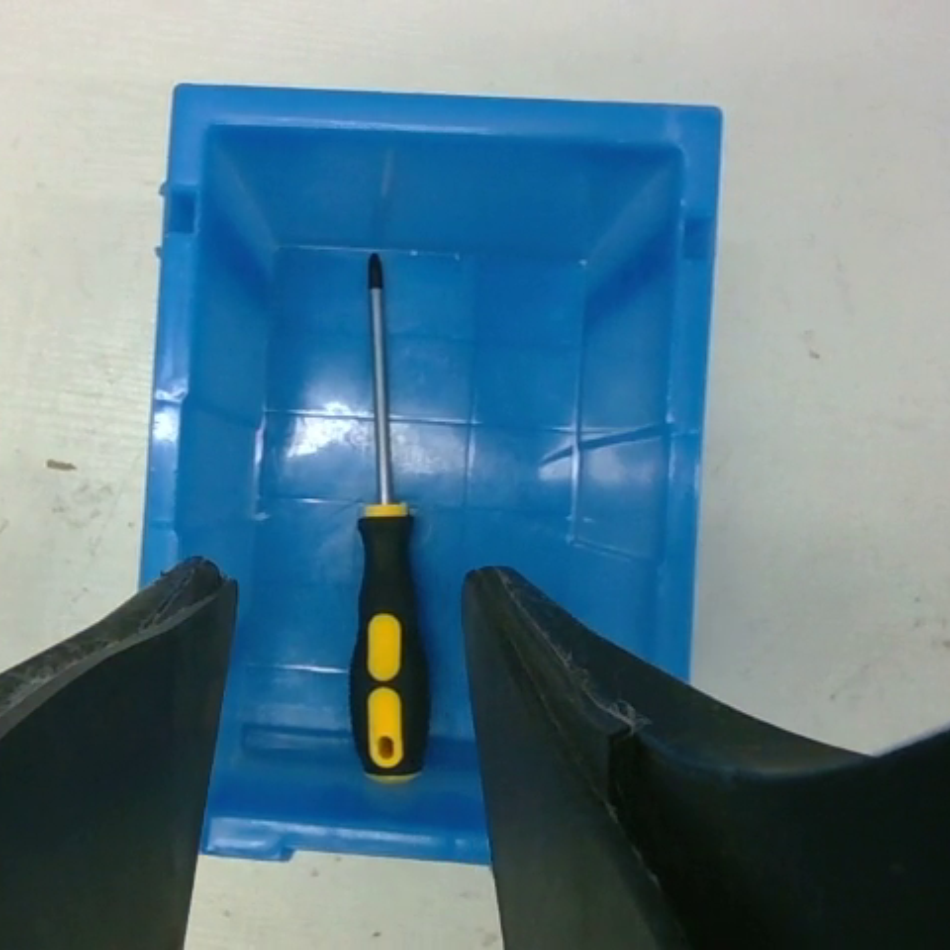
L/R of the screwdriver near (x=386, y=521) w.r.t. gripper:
right
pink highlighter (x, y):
Not in this picture.
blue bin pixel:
(x=181, y=394)
